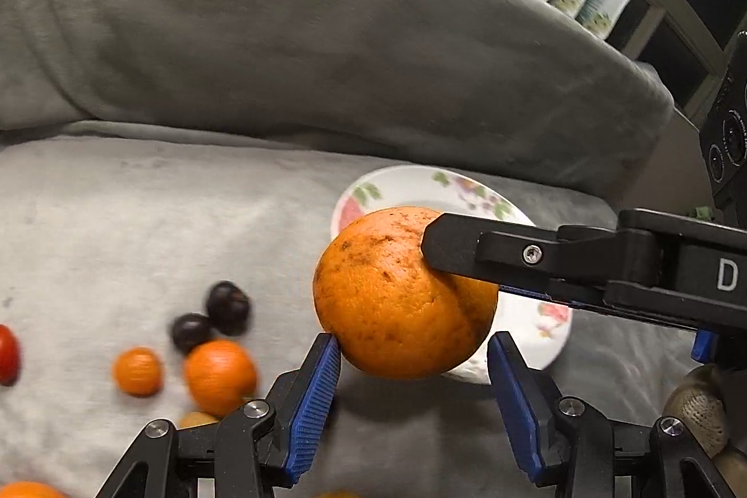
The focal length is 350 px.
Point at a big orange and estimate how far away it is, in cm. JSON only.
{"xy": [400, 319], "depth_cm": 10.4}
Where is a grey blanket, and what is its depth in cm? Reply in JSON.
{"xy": [199, 216], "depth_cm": 21.1}
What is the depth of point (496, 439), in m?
0.19
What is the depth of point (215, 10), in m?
0.18
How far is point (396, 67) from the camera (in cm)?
26.0
